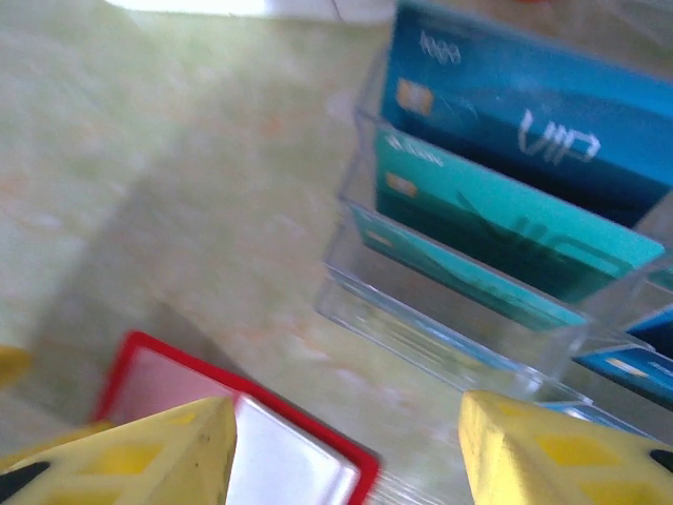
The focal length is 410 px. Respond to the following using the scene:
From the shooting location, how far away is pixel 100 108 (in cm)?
27.4

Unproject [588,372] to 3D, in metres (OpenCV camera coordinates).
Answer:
(0.118, 0.057, 0.191)

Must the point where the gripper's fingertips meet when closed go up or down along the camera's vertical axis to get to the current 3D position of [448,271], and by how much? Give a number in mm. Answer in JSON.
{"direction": "up", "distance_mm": 29}

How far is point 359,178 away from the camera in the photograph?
225 mm

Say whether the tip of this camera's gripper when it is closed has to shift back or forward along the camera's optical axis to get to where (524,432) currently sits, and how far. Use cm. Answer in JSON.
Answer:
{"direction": "back", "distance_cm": 2.3}

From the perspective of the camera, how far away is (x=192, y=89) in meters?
0.257

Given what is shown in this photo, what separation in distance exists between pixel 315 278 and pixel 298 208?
41mm

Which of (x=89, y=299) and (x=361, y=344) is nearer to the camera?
(x=361, y=344)

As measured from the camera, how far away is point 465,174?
122 mm

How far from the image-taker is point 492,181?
0.119 metres

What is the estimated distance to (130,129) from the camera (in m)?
0.267

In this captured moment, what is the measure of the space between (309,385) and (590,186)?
167 mm

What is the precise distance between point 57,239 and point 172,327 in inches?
4.30

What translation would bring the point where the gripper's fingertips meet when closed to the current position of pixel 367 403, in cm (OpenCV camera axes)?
(1.3, 4.3, 12.3)

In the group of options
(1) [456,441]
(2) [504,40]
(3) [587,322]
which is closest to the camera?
(2) [504,40]

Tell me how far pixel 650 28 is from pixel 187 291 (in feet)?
0.914

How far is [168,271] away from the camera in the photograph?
252 mm

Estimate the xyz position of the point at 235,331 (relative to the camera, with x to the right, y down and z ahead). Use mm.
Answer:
(-61, 46, 238)

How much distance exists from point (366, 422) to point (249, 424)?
6.6 centimetres

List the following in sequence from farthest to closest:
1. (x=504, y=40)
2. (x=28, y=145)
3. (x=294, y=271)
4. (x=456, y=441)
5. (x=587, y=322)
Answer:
(x=28, y=145) > (x=294, y=271) > (x=456, y=441) > (x=587, y=322) > (x=504, y=40)

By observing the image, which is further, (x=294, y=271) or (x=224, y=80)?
(x=224, y=80)

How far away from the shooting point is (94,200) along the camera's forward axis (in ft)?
0.886

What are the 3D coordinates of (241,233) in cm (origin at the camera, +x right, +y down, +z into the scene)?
(-5.8, -1.2, 24.2)

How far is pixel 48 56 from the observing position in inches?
11.38

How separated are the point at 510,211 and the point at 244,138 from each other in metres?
0.172

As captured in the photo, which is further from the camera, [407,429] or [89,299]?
[89,299]

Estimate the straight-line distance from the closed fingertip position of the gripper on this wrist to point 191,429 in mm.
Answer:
35
